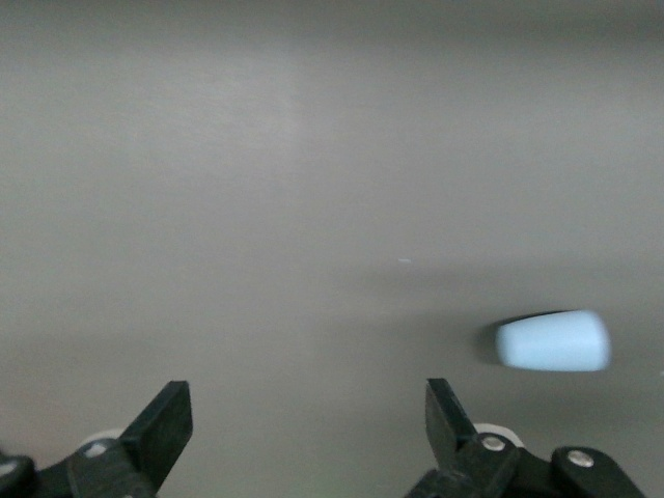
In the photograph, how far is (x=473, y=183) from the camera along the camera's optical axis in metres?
0.524

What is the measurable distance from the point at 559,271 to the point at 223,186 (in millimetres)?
467

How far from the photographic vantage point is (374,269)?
21.52 inches

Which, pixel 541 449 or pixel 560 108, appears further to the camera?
pixel 541 449

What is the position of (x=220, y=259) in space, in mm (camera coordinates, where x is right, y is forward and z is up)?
(-156, 546, -9)

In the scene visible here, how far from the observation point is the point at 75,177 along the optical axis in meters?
0.528

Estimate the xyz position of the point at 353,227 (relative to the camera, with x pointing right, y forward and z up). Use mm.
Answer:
(24, 536, 34)

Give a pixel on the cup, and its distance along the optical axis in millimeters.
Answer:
(552,340), 507 millimeters

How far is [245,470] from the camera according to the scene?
607mm

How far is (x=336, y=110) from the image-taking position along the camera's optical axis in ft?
1.671

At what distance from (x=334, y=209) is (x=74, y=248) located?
36.0 cm

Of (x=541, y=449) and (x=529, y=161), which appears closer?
(x=529, y=161)

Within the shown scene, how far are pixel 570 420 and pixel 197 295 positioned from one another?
569mm

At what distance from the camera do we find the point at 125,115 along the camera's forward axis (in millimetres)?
513

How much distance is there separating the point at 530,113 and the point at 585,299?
26.4cm

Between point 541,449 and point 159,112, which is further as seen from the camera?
point 541,449

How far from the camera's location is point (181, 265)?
548mm

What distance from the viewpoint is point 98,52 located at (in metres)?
0.499
